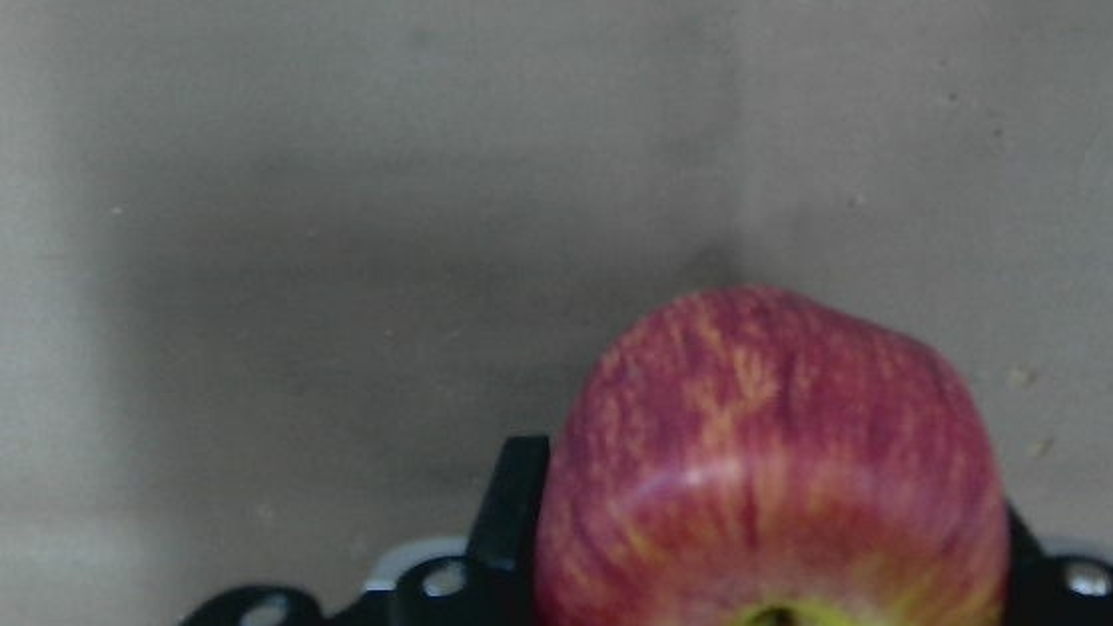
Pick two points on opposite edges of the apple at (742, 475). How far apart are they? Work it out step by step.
True span ≈ 5.4 cm
Endpoints: (547, 475), (998, 475)
Span in pixels = 998 - 547 = 451 px
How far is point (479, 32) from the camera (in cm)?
14.0
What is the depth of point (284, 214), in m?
0.15
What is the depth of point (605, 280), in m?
0.15
